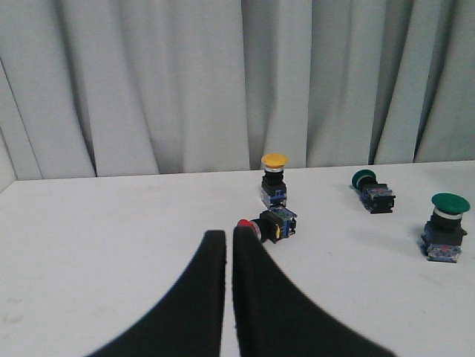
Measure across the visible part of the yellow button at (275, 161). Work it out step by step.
Physical span ≈ 3.8 cm
Edge pixels: (261, 161), (287, 161)
Span in pixels = 287 − 261 = 26 px
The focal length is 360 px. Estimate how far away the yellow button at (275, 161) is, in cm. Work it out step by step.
Distance from the camera = focal length × physical span / span in pixels = 360 × 3.8 / 26 = 52.6 cm
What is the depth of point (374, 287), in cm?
40.3
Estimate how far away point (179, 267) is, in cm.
44.6
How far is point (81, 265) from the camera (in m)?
0.456
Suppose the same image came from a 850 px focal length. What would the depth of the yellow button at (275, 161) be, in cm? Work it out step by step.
Distance from the camera = focal length × physical span / span in pixels = 850 × 3.8 / 26 = 124.2 cm
